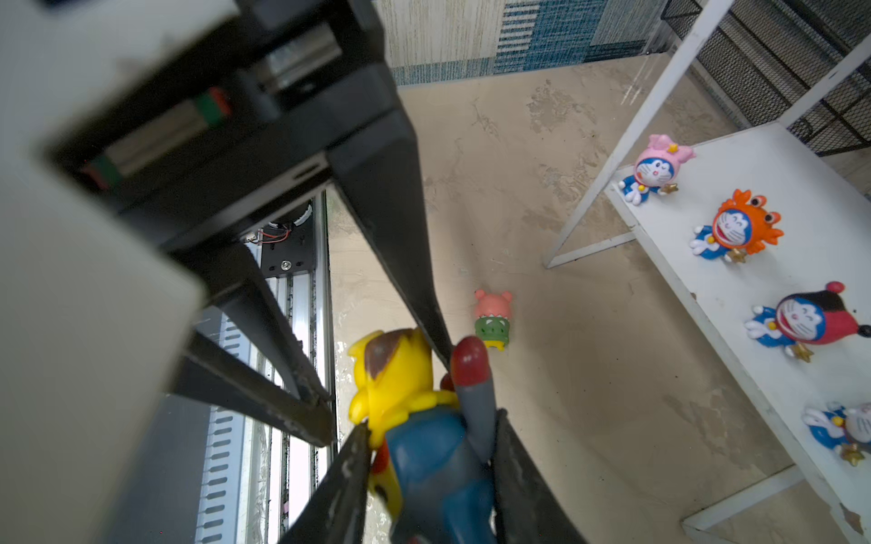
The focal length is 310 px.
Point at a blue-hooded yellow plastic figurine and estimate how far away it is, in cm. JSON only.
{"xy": [433, 429], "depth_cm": 8.4}
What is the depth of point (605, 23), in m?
0.631
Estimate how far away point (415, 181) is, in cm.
7.5
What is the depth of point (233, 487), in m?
0.314
